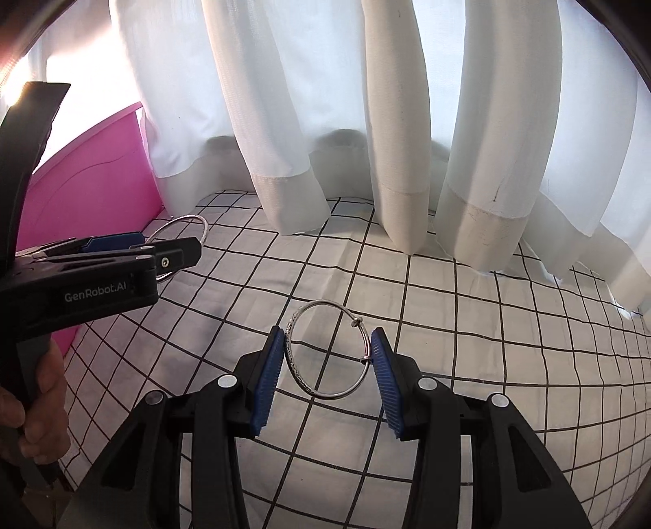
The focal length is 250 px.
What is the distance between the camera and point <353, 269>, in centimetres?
22.6 centimetres.
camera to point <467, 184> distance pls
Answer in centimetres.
16.8 centimetres.
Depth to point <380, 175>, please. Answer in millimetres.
198 millimetres.
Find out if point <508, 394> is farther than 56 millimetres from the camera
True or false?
True.
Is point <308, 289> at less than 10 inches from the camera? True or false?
True.
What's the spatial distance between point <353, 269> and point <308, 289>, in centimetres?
4.5 centimetres.
